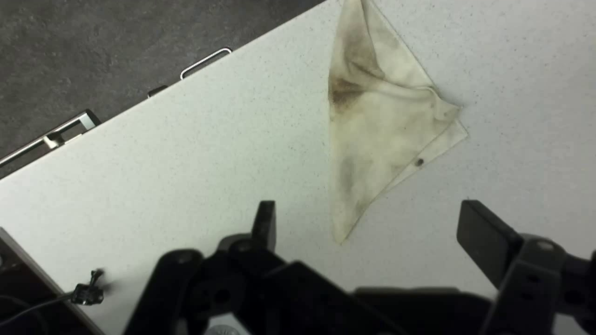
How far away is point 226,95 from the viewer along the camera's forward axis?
51.8 cm

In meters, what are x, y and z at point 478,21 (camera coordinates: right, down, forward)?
(0.237, -0.195, 0.452)

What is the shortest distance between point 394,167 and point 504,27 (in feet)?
0.79

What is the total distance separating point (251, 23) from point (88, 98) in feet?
2.72

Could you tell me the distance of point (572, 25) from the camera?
17.69 inches

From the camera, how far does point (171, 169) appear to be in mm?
579

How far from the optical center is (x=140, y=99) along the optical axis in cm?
153.8

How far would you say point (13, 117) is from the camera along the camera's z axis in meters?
1.61

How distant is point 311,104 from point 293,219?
0.21 meters

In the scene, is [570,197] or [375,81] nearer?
[375,81]

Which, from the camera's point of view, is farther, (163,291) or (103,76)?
(103,76)

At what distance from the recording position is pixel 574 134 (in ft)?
1.67

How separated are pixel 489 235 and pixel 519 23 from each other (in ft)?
1.45

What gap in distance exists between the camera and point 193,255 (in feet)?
0.36

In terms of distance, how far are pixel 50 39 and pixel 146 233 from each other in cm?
130.3

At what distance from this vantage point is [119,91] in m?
1.53

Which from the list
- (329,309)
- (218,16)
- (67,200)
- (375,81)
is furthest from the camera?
(218,16)

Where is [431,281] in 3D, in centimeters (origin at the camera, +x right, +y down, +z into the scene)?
(24.9, 21.2, 64.2)

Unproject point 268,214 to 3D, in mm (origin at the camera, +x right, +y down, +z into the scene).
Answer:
(-12, 19, 140)

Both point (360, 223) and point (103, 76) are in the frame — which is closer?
point (360, 223)

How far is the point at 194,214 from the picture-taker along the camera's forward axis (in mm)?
615

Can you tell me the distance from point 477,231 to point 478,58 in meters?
0.41

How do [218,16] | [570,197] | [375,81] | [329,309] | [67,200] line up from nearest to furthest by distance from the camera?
[329,309] → [375,81] → [570,197] → [67,200] → [218,16]
